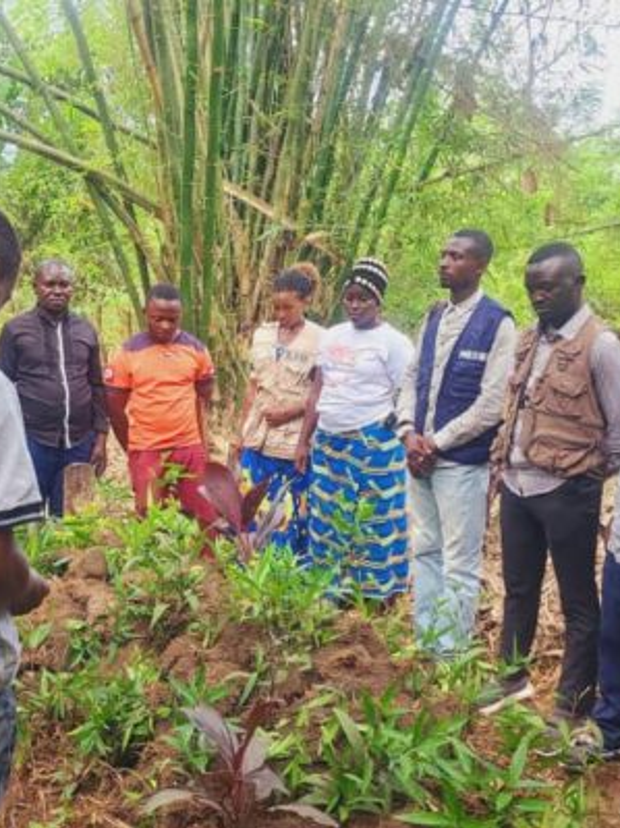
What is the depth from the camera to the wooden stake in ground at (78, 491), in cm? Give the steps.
Edges: (77, 464), (76, 511)
Real span across the line of sight ≈ 22.9 cm
Span in the image = √((77 - 76)² + (511 - 464)²) = 47 px
Focal length ≈ 970 px
Depth = focal length × real span / span in the image = 970 × 22.9 / 47 = 472.6 cm
